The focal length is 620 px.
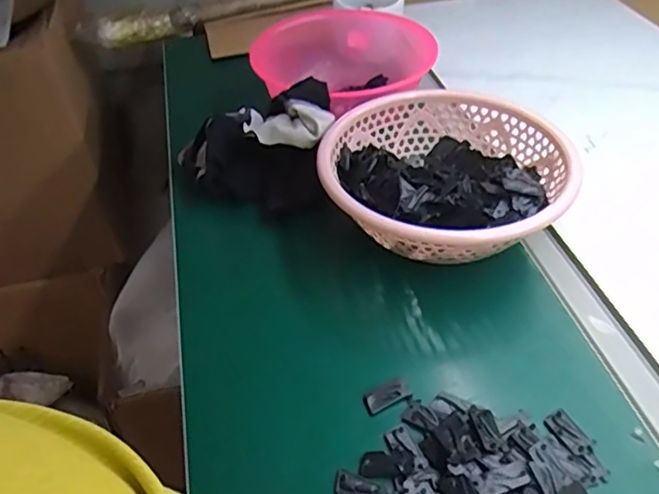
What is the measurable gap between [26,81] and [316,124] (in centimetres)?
42.5

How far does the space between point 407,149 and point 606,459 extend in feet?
1.03

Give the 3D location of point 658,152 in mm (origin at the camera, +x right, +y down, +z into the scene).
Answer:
(324, -94, 632)

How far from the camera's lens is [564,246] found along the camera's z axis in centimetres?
50.5

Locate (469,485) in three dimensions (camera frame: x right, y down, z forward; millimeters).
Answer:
(82, 140, 369)

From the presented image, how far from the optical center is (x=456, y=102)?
1.909 feet

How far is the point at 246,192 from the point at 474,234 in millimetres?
218

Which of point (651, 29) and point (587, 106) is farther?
point (651, 29)

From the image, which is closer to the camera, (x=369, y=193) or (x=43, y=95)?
(x=369, y=193)

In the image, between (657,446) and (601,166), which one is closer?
(657,446)

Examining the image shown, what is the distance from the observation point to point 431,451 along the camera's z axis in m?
0.40

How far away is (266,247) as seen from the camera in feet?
1.75

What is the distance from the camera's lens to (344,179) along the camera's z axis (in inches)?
21.10

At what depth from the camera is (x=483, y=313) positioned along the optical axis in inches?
19.39

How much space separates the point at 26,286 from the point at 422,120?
2.369ft

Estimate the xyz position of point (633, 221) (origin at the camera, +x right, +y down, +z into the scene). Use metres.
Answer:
(0.252, -0.021, 0.530)

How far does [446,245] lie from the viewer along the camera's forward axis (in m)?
0.46

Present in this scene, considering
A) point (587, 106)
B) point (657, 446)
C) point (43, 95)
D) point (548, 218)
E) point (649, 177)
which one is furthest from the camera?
point (43, 95)

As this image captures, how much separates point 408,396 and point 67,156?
0.62 meters

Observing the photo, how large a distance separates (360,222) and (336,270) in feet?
0.19

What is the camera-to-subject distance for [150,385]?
81.5cm

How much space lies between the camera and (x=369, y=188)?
532mm

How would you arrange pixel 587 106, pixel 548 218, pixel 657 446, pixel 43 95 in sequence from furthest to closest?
pixel 43 95 > pixel 587 106 > pixel 548 218 > pixel 657 446
